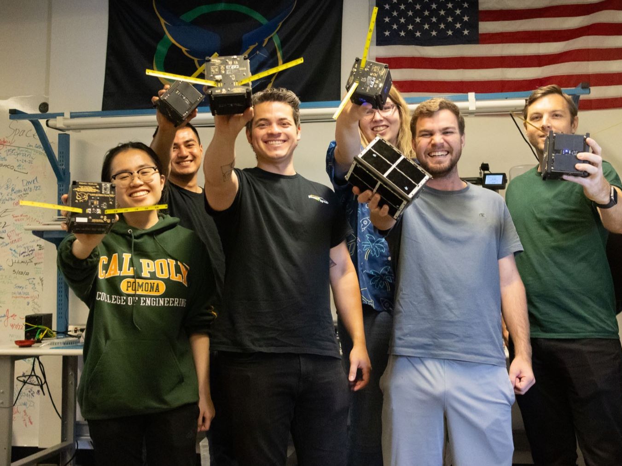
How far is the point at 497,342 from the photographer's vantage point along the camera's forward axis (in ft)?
5.38

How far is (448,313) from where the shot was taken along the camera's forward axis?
1.64 meters

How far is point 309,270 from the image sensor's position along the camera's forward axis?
167cm

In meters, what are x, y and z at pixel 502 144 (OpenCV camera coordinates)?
(1.32, -0.61, 3.73)

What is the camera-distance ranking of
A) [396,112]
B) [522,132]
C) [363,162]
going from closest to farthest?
[363,162] < [396,112] < [522,132]

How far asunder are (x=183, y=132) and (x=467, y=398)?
1.65 meters

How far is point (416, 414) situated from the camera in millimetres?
1576

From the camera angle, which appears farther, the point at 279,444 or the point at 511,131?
the point at 511,131

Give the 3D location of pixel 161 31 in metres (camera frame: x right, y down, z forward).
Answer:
(-1.08, -1.45, 4.04)

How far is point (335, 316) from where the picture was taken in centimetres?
375

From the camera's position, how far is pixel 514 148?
12.2 ft

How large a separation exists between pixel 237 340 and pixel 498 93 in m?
2.55

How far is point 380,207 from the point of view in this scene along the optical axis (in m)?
1.57

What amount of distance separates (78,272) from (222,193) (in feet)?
1.56

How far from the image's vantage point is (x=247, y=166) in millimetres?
4015

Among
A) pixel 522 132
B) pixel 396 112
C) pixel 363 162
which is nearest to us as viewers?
pixel 363 162

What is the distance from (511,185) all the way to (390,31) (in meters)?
1.99

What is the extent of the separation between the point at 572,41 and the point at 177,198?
9.61 ft

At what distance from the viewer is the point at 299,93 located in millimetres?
3801

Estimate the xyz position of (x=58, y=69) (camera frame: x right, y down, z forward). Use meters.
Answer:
(-1.92, -1.25, 4.29)

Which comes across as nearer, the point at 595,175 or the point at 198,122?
the point at 595,175

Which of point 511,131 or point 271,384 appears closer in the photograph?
point 271,384

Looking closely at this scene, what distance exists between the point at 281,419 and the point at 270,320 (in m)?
0.28
